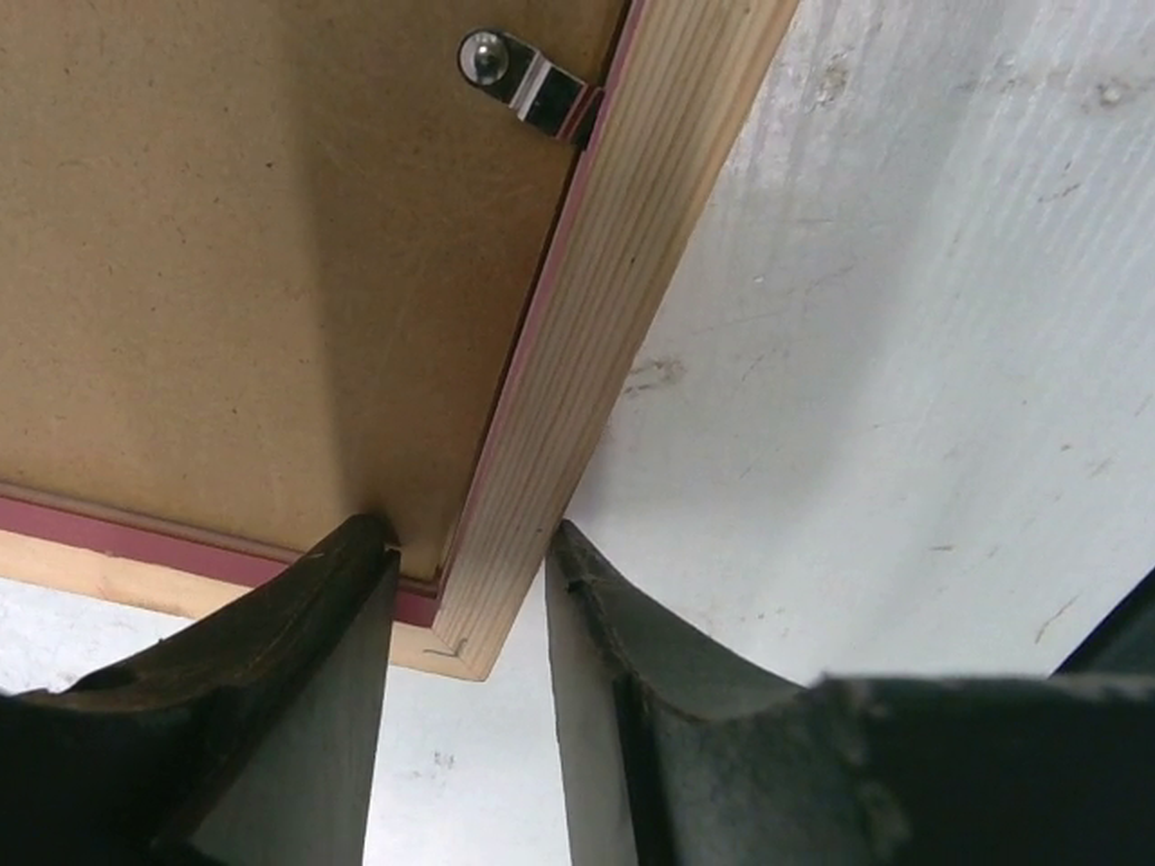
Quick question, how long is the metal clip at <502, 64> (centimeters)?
1.9 centimeters

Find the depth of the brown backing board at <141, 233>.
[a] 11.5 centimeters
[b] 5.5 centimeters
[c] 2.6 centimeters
a

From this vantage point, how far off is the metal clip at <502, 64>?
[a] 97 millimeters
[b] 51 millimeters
a

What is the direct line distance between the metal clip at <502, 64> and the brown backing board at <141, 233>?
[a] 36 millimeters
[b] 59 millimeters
b

